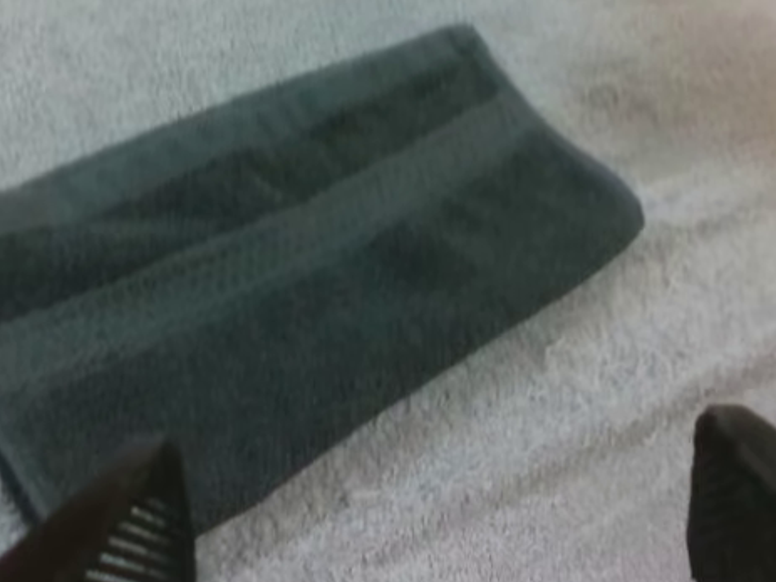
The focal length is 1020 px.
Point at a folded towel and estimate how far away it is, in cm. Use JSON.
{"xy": [269, 269], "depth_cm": 38.0}
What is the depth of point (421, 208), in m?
0.42
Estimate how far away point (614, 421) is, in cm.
41.0
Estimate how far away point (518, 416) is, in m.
0.39
